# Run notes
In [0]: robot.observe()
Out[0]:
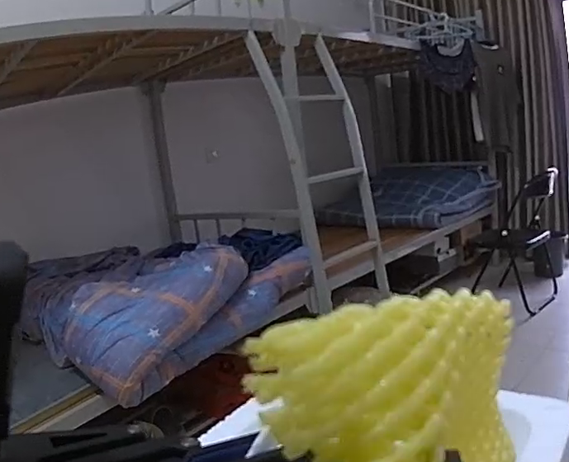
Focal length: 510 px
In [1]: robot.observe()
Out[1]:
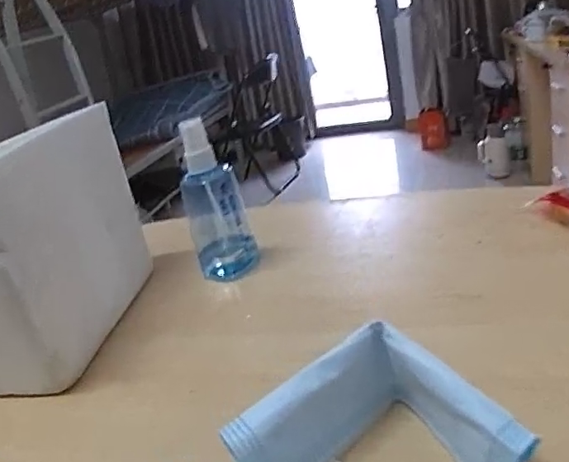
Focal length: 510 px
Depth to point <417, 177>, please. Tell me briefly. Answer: Somewhere near 2.6 meters.
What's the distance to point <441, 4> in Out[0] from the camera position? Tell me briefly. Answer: 3.4 meters.
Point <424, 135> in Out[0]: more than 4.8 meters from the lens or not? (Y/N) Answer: N
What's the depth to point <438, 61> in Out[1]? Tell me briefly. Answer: Approximately 3.1 meters.
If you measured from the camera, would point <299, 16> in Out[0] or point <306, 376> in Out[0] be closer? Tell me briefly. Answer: Should be point <306, 376> in Out[0].
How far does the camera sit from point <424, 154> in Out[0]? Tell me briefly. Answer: About 3.7 meters from the camera.
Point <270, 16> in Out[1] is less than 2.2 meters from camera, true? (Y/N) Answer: N
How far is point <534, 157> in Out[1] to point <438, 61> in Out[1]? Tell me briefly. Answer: Roughly 1.2 meters.
